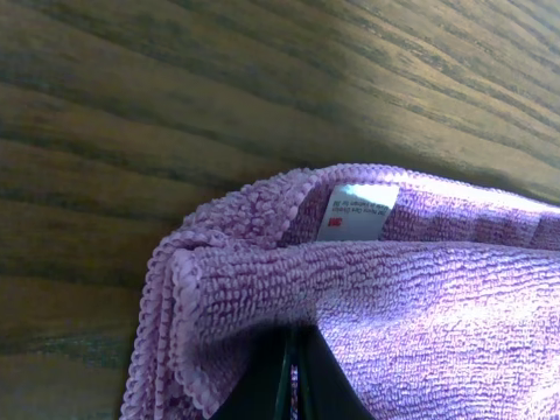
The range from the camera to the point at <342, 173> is 95 millimeters.
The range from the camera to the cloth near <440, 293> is 103 millimeters.
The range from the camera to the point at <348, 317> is 91 millimeters.
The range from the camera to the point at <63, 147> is 71 millimeters.
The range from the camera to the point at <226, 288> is 73 millimeters.
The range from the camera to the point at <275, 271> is 79 millimeters.
